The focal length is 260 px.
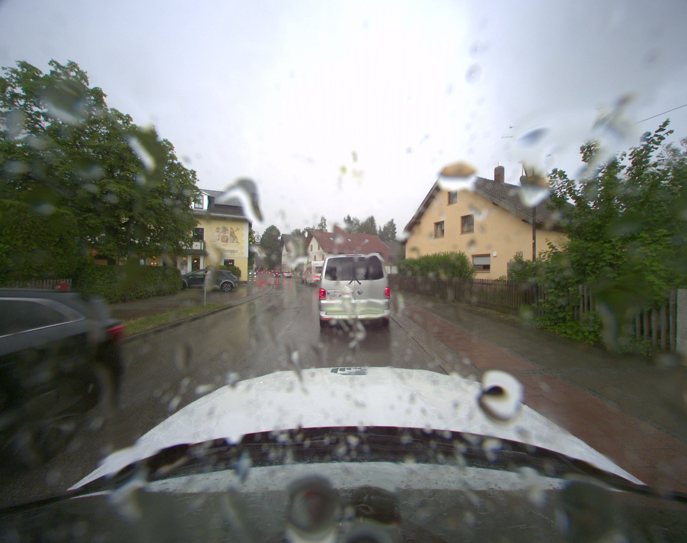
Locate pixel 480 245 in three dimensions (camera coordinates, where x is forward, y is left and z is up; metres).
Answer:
(16.26, -8.34, 1.49)

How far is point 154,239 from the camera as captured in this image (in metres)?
13.3

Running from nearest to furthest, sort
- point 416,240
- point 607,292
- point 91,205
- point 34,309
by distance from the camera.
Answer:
point 34,309
point 607,292
point 91,205
point 416,240

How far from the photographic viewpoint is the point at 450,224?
1846 centimetres

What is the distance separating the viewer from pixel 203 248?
78.0ft

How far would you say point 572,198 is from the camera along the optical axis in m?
5.27

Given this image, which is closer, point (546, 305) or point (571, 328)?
point (571, 328)

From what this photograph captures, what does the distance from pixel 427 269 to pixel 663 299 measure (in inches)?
392

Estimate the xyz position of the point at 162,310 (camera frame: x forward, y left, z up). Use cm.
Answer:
(995, 718, -154)

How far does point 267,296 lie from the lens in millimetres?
16584

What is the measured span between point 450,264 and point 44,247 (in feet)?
46.2

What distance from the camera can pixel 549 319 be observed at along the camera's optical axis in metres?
5.91

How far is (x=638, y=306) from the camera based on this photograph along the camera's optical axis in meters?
4.15

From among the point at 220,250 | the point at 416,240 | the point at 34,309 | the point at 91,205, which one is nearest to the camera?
the point at 34,309

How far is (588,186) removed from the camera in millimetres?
5160

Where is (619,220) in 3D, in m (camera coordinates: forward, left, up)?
(5.10, -5.38, 0.98)

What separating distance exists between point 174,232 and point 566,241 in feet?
49.4

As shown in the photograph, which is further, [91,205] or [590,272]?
[91,205]

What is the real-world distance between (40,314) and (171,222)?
11161 millimetres

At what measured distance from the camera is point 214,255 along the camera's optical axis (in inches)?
1000

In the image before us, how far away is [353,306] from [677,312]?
5338 mm

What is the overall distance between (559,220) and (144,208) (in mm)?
14376
